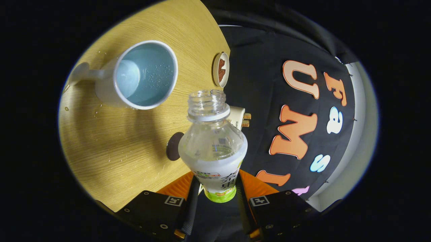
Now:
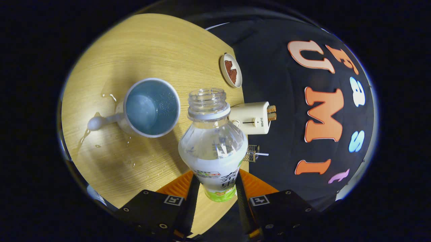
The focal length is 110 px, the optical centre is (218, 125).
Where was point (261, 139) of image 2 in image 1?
hidden
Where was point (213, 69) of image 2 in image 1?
[207, 62]
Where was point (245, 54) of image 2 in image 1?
[240, 59]
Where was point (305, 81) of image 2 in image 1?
[285, 99]
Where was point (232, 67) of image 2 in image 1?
[223, 67]
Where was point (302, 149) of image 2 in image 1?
[265, 160]
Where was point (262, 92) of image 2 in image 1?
[241, 99]
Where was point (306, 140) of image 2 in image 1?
[270, 152]
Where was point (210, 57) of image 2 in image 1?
[209, 51]
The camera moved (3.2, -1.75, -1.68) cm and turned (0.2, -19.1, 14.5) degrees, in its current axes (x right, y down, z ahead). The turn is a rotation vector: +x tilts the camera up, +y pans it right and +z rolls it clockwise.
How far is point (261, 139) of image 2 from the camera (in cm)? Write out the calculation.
Match in image 1: hidden, so can't triangulate
Estimated depth ≈ 65.7 cm
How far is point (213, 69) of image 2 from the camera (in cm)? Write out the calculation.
Match in image 1: (207, 62)
Lens distortion: too large to triangulate
Estimated depth ≈ 43.1 cm
